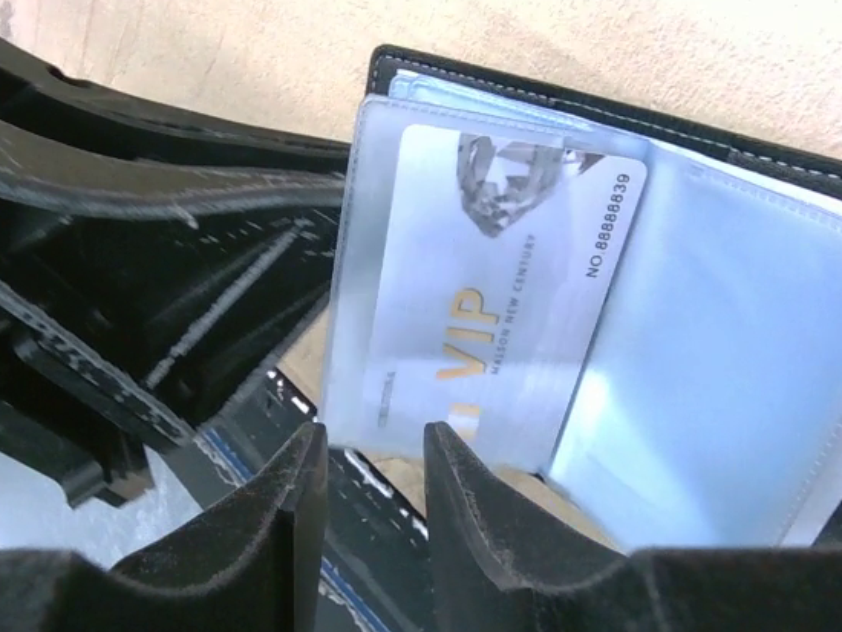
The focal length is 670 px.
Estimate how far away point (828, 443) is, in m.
0.13
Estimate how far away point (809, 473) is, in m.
0.13
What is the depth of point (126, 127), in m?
0.14
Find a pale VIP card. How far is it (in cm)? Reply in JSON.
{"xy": [510, 208], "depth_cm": 14.8}
